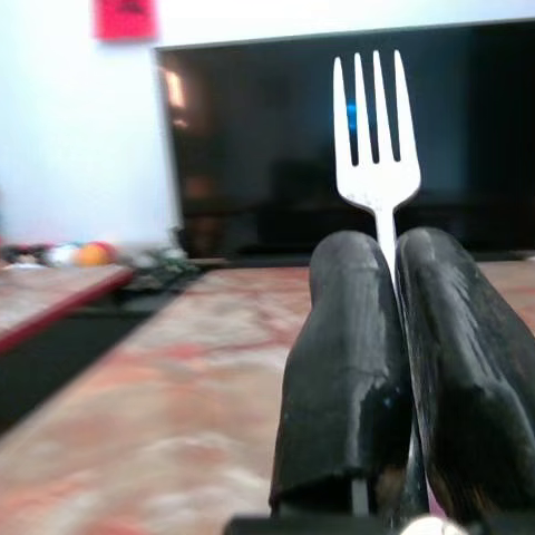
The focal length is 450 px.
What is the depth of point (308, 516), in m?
0.06
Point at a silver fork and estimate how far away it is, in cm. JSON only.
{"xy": [379, 186], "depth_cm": 11.9}
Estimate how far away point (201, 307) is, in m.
0.76
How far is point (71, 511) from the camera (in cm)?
32.3
